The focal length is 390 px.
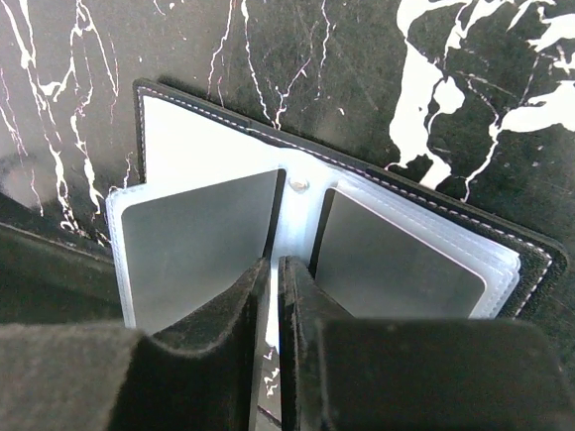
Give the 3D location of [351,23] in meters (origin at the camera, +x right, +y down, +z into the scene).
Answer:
(0.017, -0.052, 0.105)

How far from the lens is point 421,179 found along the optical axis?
111 millimetres

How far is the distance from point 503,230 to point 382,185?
34 mm

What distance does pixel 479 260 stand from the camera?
0.099 meters

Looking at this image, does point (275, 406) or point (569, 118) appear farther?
point (275, 406)

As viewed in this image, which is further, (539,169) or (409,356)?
(539,169)

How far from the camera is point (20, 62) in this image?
0.699 ft

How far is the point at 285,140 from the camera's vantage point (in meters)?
0.128

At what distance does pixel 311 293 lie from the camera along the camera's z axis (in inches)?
3.93

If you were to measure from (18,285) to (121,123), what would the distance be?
8.8 cm

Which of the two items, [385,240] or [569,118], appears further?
[385,240]

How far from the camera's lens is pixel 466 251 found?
101 mm

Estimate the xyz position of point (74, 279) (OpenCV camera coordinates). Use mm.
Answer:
(-70, 21, 128)

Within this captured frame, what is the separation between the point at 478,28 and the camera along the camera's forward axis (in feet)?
0.293

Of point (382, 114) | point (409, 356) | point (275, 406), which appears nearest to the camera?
point (409, 356)

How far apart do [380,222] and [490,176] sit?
0.031 metres

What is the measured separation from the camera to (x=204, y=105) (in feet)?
0.463

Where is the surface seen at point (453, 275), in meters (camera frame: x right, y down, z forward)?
(0.045, 0.016, 0.104)

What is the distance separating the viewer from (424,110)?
0.339ft

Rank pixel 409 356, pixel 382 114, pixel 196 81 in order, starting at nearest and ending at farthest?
1. pixel 409 356
2. pixel 382 114
3. pixel 196 81

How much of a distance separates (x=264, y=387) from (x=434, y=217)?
14.4 cm

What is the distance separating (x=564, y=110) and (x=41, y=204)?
302 mm

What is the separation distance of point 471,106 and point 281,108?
59 mm
